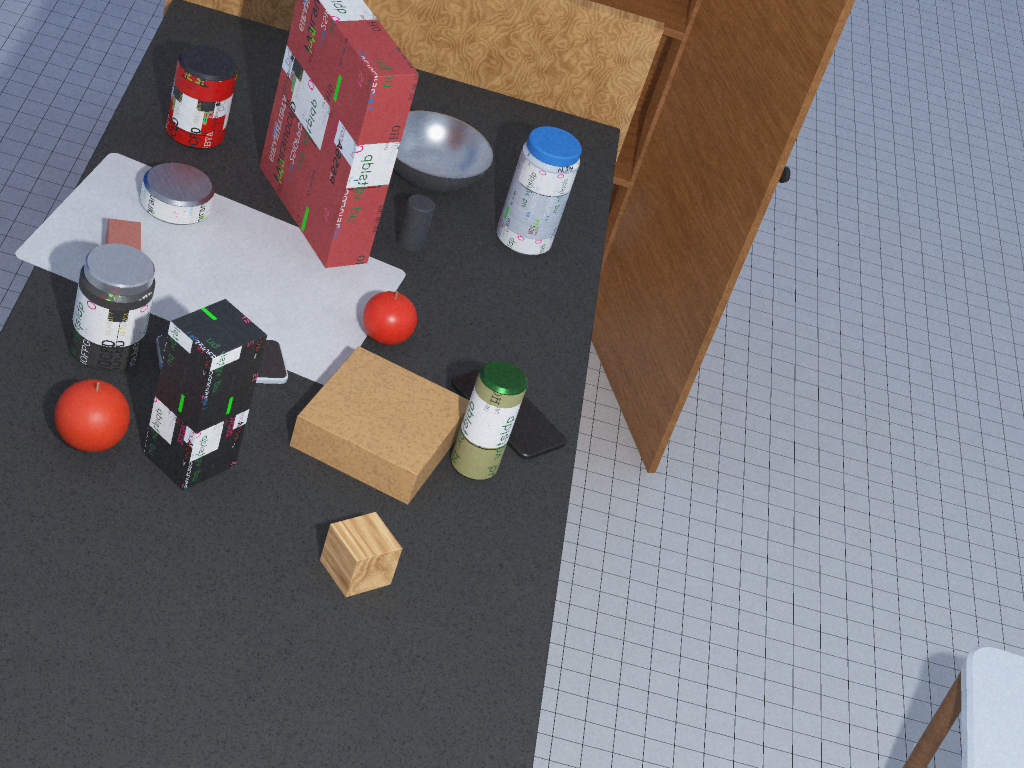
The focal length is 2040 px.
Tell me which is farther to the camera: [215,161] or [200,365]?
[215,161]

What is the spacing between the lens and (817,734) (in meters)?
3.172

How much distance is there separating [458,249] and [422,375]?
0.851 ft

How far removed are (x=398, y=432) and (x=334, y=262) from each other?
33.6 cm

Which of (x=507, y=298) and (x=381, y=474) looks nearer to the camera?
(x=381, y=474)

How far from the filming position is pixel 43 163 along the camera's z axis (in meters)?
3.752

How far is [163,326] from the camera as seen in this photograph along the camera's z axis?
2.276 meters

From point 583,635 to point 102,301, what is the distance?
1293 millimetres

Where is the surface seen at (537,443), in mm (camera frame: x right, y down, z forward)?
(29, 67, 2280)

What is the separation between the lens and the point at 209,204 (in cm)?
242.8

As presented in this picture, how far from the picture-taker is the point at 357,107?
230.7 centimetres

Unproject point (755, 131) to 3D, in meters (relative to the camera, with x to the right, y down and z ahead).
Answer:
(0.382, -0.396, 3.194)

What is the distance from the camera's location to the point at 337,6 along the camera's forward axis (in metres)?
2.355

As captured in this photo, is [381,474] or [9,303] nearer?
[381,474]

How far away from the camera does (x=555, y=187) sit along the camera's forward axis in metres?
2.491

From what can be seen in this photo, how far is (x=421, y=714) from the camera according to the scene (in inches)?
76.68

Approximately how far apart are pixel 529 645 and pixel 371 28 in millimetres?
751
